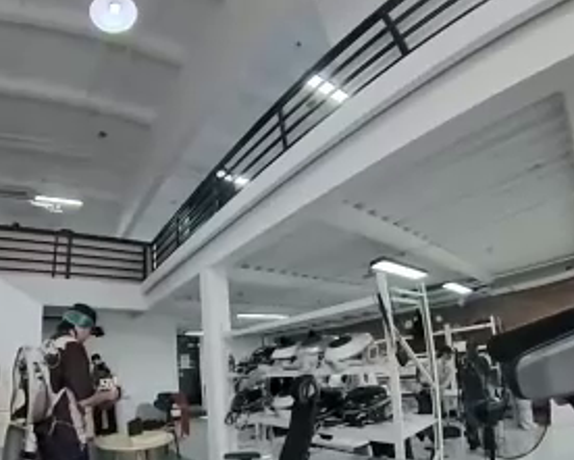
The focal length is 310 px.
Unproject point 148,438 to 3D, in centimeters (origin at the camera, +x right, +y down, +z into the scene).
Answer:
(-96.7, 145.7, 174.6)

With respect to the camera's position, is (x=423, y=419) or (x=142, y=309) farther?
(x=142, y=309)

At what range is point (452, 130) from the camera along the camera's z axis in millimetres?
1814

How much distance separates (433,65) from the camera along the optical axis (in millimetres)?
1764

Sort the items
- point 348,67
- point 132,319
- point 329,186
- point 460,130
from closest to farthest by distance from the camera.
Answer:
point 460,130
point 329,186
point 348,67
point 132,319

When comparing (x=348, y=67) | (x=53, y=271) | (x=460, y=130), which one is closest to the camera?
(x=460, y=130)

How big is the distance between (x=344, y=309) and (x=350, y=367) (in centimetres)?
39.3

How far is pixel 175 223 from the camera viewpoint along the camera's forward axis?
4.99 metres

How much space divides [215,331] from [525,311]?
6.09 meters

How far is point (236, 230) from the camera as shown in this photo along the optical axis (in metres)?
3.09

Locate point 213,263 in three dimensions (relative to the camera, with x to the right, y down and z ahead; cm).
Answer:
(-80.6, 35.0, 337.4)

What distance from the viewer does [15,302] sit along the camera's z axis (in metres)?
2.62

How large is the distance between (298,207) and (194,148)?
5.45m

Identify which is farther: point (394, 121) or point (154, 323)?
point (154, 323)

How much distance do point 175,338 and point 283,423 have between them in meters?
4.79

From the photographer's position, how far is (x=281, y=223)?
8.817ft

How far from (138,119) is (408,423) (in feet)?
22.10

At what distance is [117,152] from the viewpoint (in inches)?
262.65

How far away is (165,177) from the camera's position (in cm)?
617.5

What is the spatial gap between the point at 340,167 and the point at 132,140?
5.84m

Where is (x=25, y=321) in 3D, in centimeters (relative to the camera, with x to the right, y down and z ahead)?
(-286.2, 87.1, 262.2)

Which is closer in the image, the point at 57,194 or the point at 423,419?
the point at 423,419

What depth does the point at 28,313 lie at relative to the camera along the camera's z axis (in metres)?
2.68
